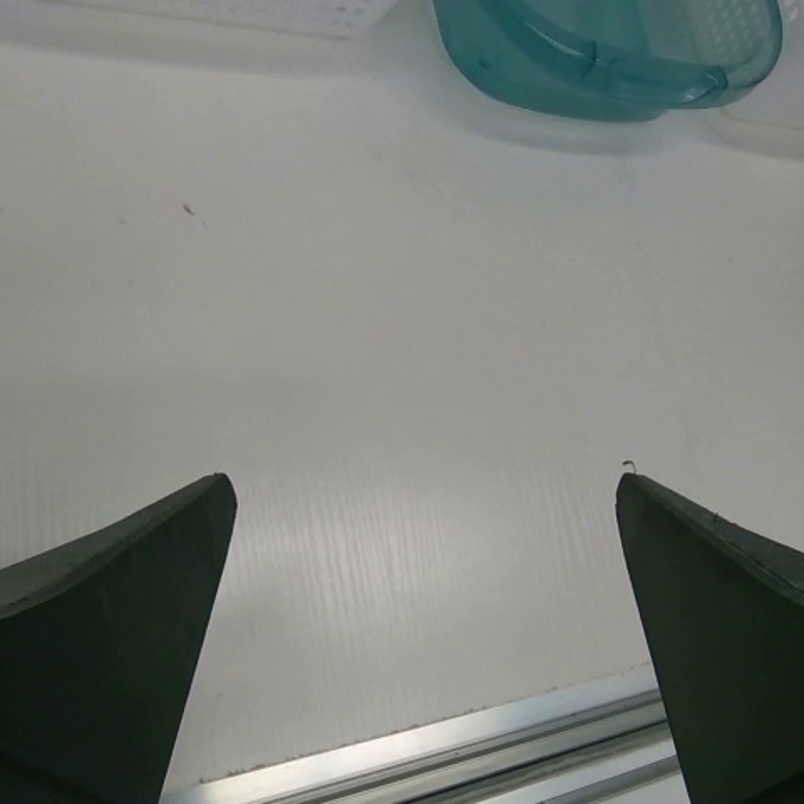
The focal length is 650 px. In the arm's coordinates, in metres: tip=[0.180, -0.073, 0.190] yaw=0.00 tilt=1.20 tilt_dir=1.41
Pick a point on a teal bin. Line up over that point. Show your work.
Teal bin: at (590, 59)
Where the gripper would land: (263, 555)
Error right in the picture: about 0.150 m
Error up in the picture: about 0.267 m
Picture right, in the arm's axes = (cos(yaw), sin(yaw)) = (cos(0.00), sin(0.00)) = (1.000, 0.000)
Picture up, in the arm's axes = (-sin(yaw), cos(yaw)) = (0.000, 1.000)
Move = error right * picture right + error up * picture up = 0.150 * (1.000, 0.000) + 0.267 * (0.000, 1.000) = (0.150, 0.267) m
Goal = tip + move = (0.180, -0.073) + (0.150, 0.267) = (0.330, 0.194) m
Distance to move = sqrt(0.150^2 + 0.267^2) = 0.306 m
Lined up already (within 0.02 m)? 0.306 >= 0.02, so no
